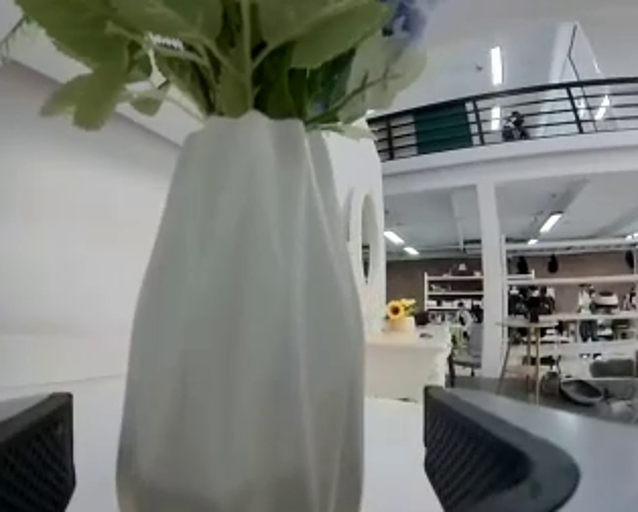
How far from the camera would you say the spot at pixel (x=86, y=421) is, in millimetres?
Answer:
281 mm
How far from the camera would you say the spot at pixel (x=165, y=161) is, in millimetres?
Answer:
633 mm
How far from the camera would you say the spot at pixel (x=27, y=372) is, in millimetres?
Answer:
329 mm
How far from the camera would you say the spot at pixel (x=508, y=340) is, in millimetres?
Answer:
3640 mm
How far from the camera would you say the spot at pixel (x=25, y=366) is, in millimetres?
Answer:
328 mm
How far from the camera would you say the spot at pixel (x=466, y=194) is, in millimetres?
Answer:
3751 mm
